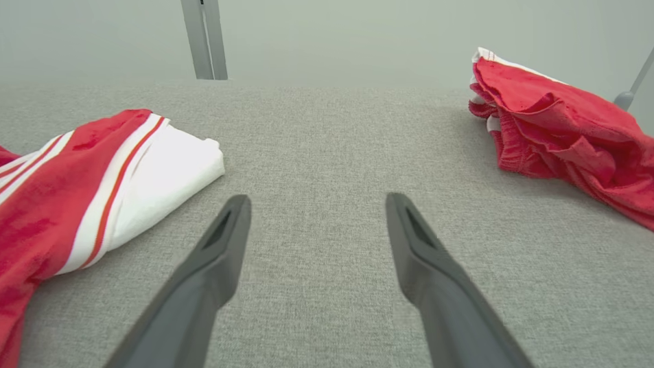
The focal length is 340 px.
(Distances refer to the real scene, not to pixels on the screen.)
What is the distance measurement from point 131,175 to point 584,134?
302 millimetres

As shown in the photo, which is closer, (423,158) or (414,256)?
(414,256)

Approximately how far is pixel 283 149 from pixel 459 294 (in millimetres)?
237

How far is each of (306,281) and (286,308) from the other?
0.78 inches

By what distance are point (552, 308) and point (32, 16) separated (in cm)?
101.5

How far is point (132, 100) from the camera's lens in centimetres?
36.5

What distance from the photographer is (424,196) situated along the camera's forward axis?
26.1 centimetres

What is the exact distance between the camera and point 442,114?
374 millimetres

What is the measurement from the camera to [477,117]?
1.220ft

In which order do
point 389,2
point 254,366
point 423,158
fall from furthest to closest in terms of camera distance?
point 389,2 → point 423,158 → point 254,366

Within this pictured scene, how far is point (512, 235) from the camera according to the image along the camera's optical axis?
237 mm

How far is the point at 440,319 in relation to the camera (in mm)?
73

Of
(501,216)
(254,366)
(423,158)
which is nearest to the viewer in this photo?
(254,366)

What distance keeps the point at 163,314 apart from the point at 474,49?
2.744 ft

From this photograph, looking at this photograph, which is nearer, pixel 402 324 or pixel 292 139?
pixel 402 324

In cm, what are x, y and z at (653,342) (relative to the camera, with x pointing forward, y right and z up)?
(19.0, 17.9, -8.7)

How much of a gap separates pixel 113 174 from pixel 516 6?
0.81m

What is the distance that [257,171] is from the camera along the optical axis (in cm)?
26.9

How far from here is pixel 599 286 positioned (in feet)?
0.70

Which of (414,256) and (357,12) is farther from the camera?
(357,12)

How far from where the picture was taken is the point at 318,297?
0.629 feet

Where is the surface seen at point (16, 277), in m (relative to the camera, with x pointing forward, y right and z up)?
(0.152, -0.151, -0.045)

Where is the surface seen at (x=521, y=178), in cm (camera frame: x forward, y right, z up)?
(28.7, 16.0, 0.5)
